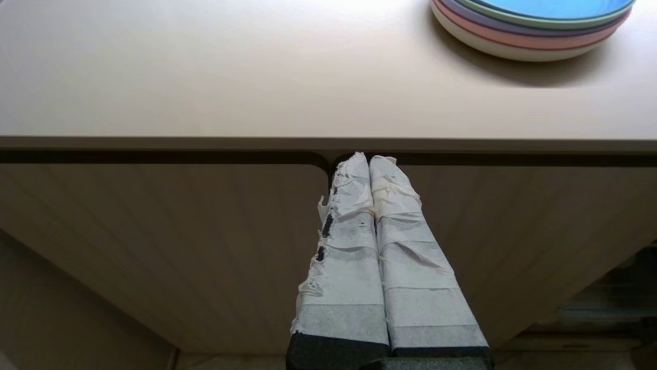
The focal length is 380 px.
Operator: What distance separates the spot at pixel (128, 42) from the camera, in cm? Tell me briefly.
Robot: The spot at pixel (128, 42) appears at a camera distance of 36.3 cm.
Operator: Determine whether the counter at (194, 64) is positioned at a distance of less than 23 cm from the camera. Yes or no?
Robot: No
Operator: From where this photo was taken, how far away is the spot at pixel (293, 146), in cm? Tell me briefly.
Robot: The spot at pixel (293, 146) appears at a camera distance of 29.7 cm.
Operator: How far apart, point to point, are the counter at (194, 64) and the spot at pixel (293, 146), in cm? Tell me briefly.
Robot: Between the counter at (194, 64) and the spot at pixel (293, 146), the distance is 12.7 cm.
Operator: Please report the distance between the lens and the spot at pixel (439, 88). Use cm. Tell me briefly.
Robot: From where the picture was taken, the spot at pixel (439, 88) is about 31.8 cm away.
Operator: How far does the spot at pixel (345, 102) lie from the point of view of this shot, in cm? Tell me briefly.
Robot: The camera sees the spot at pixel (345, 102) at a depth of 31.1 cm.
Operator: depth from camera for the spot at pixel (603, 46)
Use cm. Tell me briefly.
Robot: The spot at pixel (603, 46) sits 34.5 cm from the camera.
